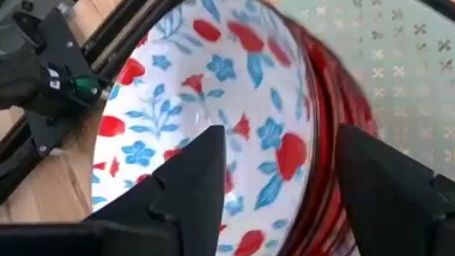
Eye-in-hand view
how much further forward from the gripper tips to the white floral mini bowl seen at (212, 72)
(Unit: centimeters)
7.8 cm
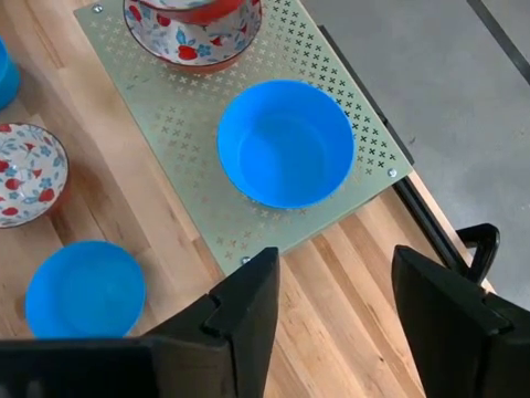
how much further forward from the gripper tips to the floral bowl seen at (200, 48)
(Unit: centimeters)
23.5 cm
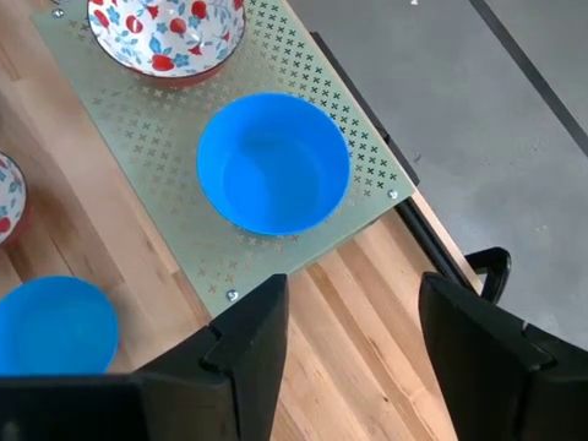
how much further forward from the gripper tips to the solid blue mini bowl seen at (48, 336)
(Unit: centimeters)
24.0 cm
